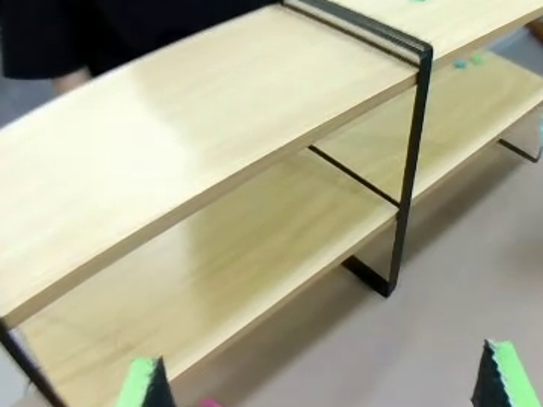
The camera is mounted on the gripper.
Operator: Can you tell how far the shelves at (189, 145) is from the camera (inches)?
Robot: 15.9 inches
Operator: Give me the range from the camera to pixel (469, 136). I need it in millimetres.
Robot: 687 millimetres
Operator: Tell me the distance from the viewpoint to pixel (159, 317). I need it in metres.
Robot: 0.511 metres
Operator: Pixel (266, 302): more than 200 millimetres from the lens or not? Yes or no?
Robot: yes
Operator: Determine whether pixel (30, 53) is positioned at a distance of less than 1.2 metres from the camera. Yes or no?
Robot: yes
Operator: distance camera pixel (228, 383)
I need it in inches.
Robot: 24.8 inches
